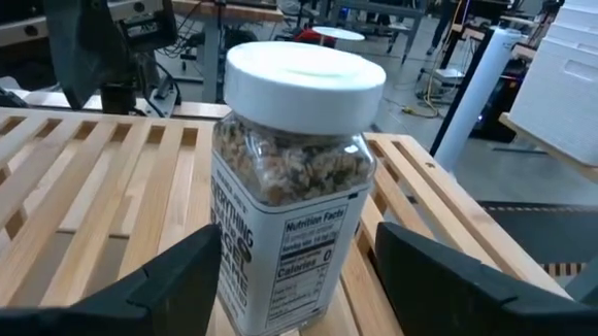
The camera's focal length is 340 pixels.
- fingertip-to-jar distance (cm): 2.7
